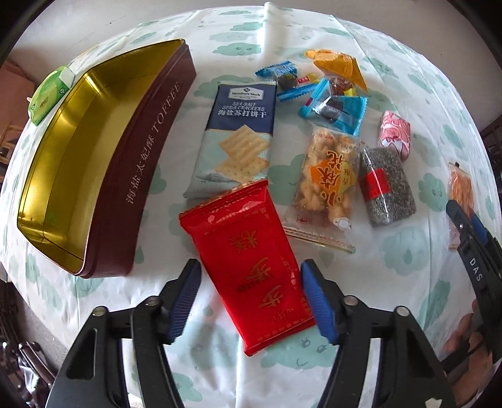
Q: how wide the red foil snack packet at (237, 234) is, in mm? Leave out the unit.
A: 49
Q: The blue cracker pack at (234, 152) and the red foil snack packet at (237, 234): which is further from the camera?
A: blue cracker pack
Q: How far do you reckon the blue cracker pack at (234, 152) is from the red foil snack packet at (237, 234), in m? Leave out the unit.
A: 0.060
